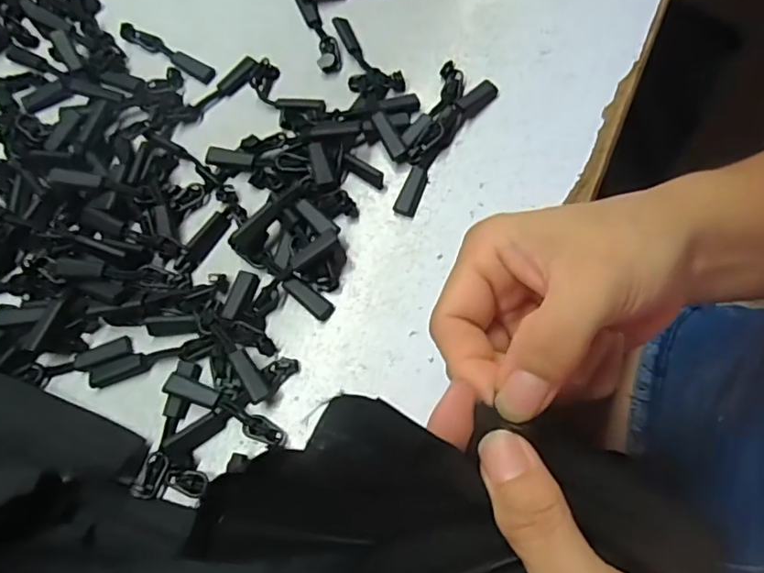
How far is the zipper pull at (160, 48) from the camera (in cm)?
30.1
